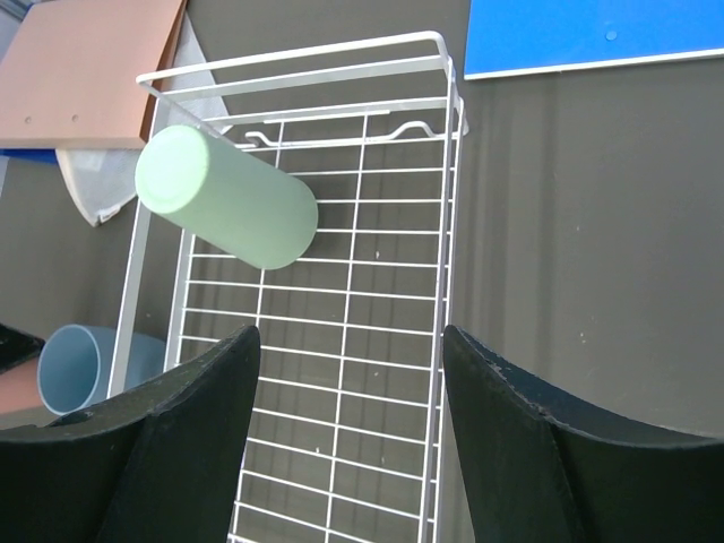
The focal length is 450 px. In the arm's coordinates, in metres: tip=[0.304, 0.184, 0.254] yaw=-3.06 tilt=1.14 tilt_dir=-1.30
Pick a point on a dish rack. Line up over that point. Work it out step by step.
Dish rack: at (360, 119)
Spot straight below the gripper: (461, 361)
Gap right in the image ≈ -0.085 m
Gap up in the image ≈ 0.233 m
Image right, in the arm's axes = (cos(yaw), sin(yaw)) = (cos(-3.06), sin(-3.06)) = (-0.997, -0.082)
Image up, in the arm's axes = (-sin(yaw), cos(yaw)) = (0.082, -0.997)
Move = gap right × image right + gap up × image up = -0.085 × (-0.997, -0.082) + 0.233 × (0.082, -0.997) = (0.104, -0.225) m
New position = tip + move = (0.304, 0.184) + (0.104, -0.225) = (0.408, -0.041) m
Distance to move = √(0.104² + (-0.225)²) = 0.248 m
Lined up before the move (within 0.02 m)? 0.248 ≥ 0.02, so no
